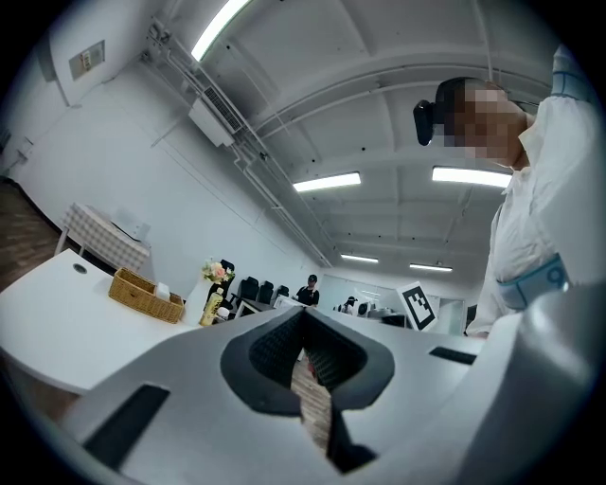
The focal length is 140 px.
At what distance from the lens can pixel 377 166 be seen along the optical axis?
2.324 metres

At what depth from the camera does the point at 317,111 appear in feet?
5.439

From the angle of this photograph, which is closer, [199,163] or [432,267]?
[199,163]

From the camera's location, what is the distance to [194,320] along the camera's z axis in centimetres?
51.6

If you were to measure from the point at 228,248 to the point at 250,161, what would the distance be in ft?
5.869

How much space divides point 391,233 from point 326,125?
11.296 ft

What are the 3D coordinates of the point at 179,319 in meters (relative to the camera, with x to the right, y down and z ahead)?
(-0.552, 0.361, 0.475)

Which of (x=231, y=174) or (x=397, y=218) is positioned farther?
(x=397, y=218)

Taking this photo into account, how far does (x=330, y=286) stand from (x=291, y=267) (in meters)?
1.954

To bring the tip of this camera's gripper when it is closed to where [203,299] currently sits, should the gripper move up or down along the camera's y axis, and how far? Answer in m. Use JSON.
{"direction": "down", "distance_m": 0.225}

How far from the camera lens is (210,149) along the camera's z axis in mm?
2239

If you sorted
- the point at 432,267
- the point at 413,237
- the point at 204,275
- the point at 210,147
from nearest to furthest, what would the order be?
the point at 204,275, the point at 210,147, the point at 432,267, the point at 413,237

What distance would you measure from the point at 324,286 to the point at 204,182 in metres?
5.107

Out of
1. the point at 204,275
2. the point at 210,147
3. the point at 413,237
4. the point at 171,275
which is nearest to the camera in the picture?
the point at 204,275

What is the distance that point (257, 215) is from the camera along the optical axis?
10.920ft

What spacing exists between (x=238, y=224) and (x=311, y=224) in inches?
95.00

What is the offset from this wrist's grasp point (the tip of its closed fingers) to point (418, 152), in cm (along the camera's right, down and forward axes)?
(185.6, -145.4, 161.4)

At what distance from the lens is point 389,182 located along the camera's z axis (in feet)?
8.372

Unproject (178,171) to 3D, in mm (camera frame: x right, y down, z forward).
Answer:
(-2115, -1159, 1855)

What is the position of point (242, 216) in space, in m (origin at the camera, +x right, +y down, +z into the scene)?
(-1.321, -0.516, 3.022)

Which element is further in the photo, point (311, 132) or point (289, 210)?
point (289, 210)

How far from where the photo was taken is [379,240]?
4.336 m

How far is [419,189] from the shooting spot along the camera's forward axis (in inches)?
92.84

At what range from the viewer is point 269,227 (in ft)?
11.978

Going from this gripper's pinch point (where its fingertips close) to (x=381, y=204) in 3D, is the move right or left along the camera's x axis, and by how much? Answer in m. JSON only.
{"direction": "right", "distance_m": 1.899}

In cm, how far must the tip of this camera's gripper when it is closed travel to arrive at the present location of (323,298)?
562.6

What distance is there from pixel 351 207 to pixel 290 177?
1808 millimetres
